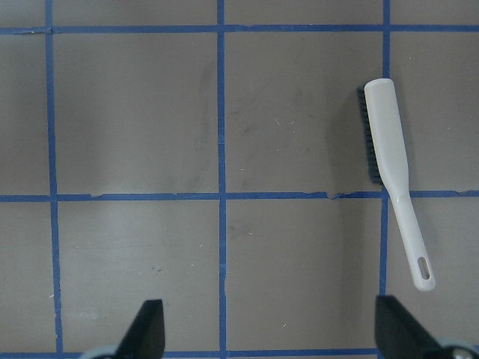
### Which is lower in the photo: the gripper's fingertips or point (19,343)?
point (19,343)

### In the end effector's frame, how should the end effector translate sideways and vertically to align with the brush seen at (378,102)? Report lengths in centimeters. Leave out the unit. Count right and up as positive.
(16.5, 12.8)

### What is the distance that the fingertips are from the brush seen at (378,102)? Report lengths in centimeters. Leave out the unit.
37.4

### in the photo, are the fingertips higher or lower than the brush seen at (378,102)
lower

